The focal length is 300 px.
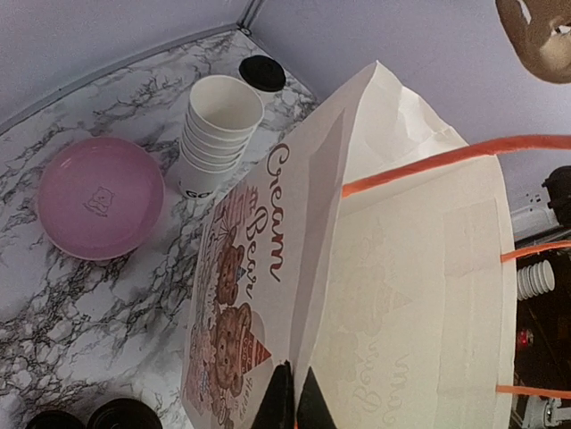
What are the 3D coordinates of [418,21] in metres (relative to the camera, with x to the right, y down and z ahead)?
(0.283, -0.441, 0.527)

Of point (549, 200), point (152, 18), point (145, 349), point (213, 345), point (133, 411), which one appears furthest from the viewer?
point (152, 18)

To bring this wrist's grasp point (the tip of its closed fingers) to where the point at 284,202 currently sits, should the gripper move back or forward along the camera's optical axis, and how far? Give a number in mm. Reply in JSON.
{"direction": "forward", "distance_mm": 26}

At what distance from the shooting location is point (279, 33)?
28.53 inches

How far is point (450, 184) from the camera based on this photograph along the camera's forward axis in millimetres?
213

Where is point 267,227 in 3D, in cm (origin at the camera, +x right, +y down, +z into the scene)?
(-1.0, 0.3, 12.5)

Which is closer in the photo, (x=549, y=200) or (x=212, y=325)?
(x=212, y=325)

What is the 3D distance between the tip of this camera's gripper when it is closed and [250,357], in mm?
24

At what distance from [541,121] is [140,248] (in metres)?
0.827

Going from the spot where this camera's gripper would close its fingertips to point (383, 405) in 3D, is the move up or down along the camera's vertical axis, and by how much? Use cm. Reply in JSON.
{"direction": "down", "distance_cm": 8.1}

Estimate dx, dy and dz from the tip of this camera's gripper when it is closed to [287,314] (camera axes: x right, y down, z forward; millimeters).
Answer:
(-2, -22, 3)

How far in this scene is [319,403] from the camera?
68mm

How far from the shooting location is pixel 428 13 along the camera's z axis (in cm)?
50.4

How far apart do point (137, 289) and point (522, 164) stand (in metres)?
0.838

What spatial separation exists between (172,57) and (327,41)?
0.385 metres

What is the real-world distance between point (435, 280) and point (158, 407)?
369 millimetres

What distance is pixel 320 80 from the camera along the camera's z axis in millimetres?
758

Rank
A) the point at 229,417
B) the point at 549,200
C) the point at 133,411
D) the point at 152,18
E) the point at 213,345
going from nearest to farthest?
the point at 229,417, the point at 213,345, the point at 133,411, the point at 549,200, the point at 152,18

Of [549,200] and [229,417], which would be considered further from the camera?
[549,200]

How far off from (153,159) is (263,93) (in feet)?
0.720

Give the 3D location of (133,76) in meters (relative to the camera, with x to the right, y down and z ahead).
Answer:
(-0.312, -0.285, 0.495)

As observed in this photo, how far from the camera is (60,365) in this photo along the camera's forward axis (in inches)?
11.06

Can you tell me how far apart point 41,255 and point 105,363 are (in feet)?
0.571

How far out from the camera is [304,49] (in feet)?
2.366

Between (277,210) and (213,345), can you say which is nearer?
(277,210)

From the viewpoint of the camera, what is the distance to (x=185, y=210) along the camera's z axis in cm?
45.1

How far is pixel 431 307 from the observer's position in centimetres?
20.2
